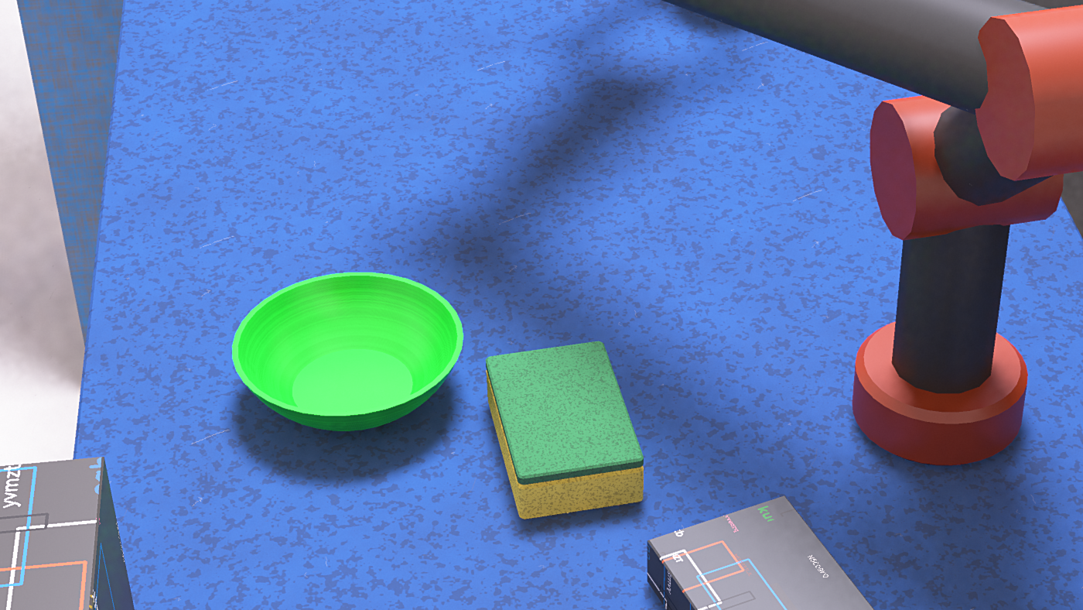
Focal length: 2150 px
Need depth of the bowl located at (x=348, y=349) from the camera. Give it in centimetres. 115.9
Which one is closer to the lens, the point at (x=477, y=590) or the point at (x=1015, y=245), in this image? point at (x=477, y=590)
The sponge located at (x=564, y=430) is less than 80 centimetres from camera, true? No
